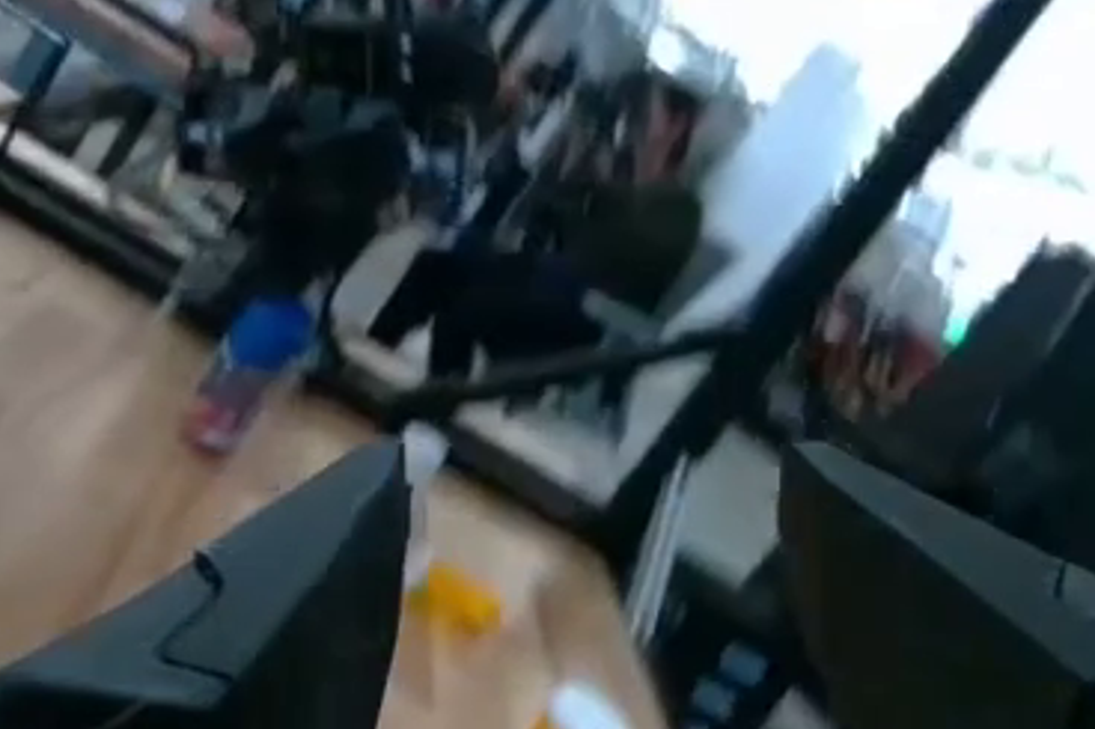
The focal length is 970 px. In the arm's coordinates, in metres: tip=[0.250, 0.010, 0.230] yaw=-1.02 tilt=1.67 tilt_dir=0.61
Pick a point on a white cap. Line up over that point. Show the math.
White cap: pixel (587, 718)
Where the gripper would land: below the image
Gap right in the image ~ 0.152 m
Gap up in the image ~ 0.297 m
Image right, in the arm's axes = (cos(yaw), sin(yaw)) = (cos(-1.02), sin(-1.02)) = (0.523, -0.852)
Image up, in the arm's axes = (-sin(yaw), cos(yaw)) = (0.852, 0.523)
Move = gap right * image right + gap up * image up = 0.152 * (0.523, -0.852) + 0.297 * (0.852, 0.523) = (0.333, 0.026) m
Goal = tip + move = (0.250, 0.010) + (0.333, 0.026) = (0.583, 0.036) m
Length of the move = sqrt(0.333**2 + 0.026**2) = 0.334 m
Lined up before moving (within 0.02 m)? 0.334 >= 0.02, so no
